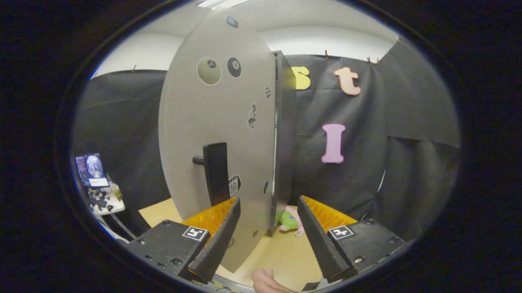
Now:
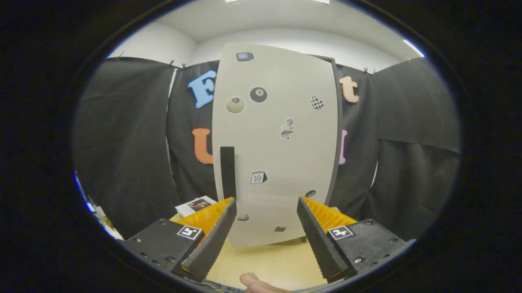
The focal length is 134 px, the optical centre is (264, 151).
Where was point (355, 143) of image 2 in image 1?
[357, 140]
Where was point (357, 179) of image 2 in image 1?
[361, 183]
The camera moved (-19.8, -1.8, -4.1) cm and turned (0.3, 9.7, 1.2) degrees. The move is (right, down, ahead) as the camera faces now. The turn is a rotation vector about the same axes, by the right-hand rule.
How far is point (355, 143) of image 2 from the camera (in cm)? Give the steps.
Same point in image 1: (357, 140)
Lens distortion: too large to triangulate
Depth ~ 84.5 cm
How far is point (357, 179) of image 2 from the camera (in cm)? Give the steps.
Same point in image 1: (361, 183)
Lens distortion: too large to triangulate
Depth ~ 87.4 cm
